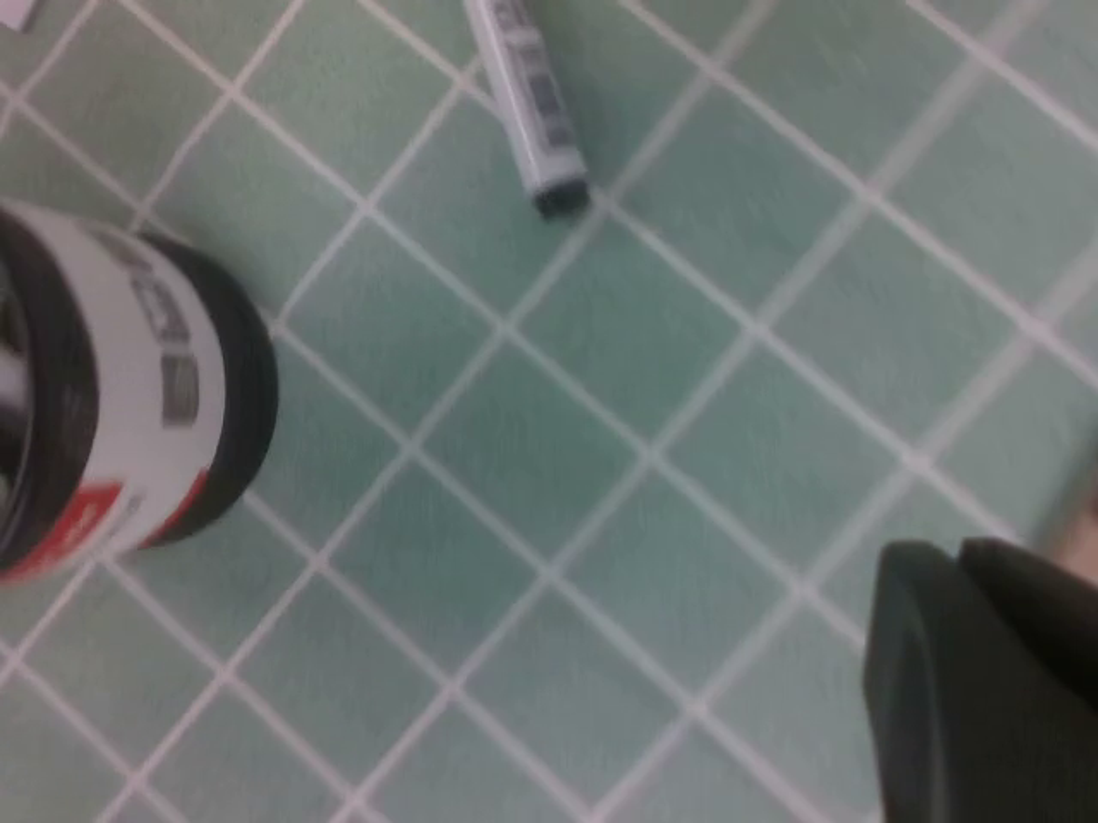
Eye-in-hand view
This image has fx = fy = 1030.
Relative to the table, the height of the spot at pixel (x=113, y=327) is 3 inches.
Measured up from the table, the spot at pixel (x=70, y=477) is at 3 inches.
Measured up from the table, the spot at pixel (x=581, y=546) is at 0 inches.
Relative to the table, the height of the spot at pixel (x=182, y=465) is 2 inches.
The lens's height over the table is 10 inches.
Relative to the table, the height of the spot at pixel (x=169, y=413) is 2 inches.
